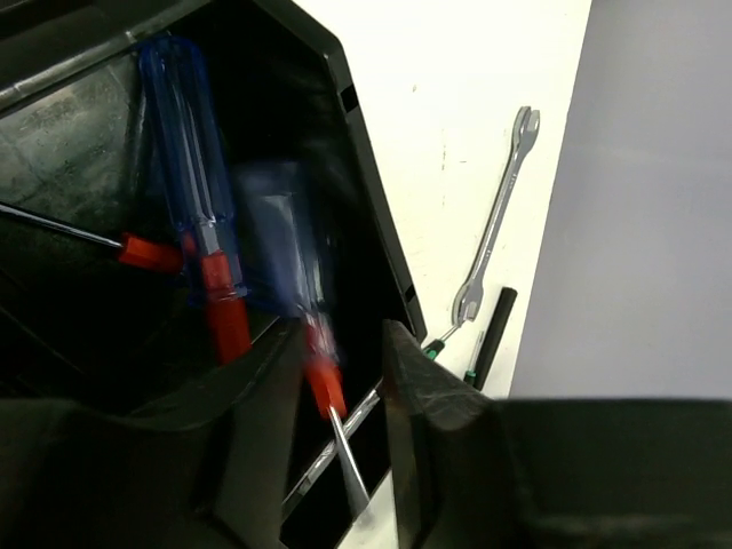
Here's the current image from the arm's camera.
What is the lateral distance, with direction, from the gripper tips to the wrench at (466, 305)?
4.4 in to the right, roughly.
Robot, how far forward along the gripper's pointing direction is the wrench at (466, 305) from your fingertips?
Something like 7.2 in.
